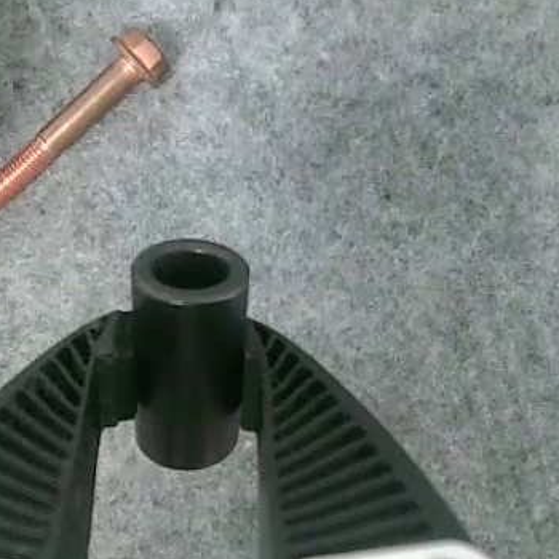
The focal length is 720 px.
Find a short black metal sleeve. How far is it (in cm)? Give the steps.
Position in the image: (173, 352)
Endpoints: (184, 468), (191, 240)
Span in pixels = sqrt((191 - 184)^2 + (468 - 240)^2) = 228 px
Physical span ≈ 4.1 cm
Distance = focal length * physical span / span in pixels = 720 * 4.1 / 228 = 12.9 cm
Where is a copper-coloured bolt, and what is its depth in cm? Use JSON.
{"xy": [141, 61], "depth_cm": 22.0}
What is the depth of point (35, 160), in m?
0.23
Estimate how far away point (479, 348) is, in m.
0.22
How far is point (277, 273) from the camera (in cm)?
22.6
